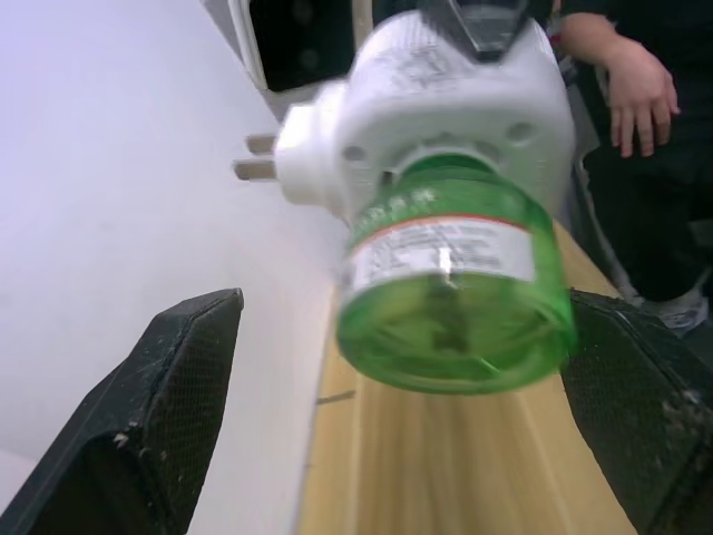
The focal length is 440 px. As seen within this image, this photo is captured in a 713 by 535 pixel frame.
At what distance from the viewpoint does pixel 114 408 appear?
6.0 cm

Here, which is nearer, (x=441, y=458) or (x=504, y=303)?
(x=504, y=303)

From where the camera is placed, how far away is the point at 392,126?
8.8 centimetres

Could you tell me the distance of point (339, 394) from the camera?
45.0 centimetres

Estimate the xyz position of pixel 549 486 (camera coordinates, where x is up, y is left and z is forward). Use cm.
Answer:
(-13.4, -11.7, 26.2)

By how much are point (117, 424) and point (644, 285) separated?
1.093 meters

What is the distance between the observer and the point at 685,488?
61 millimetres

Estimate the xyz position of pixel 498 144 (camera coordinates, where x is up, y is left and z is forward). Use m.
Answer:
(0.025, -0.029, 0.088)

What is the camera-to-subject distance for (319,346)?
0.510 metres

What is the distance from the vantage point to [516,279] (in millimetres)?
70

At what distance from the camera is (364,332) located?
78mm

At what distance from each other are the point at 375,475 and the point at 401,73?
0.326m

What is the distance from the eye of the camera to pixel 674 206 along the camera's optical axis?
0.834 metres

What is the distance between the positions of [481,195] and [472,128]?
0.056 ft

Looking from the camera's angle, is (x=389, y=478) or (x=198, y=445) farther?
(x=389, y=478)

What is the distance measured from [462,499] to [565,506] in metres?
0.065

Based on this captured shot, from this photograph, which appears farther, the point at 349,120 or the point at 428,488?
the point at 428,488
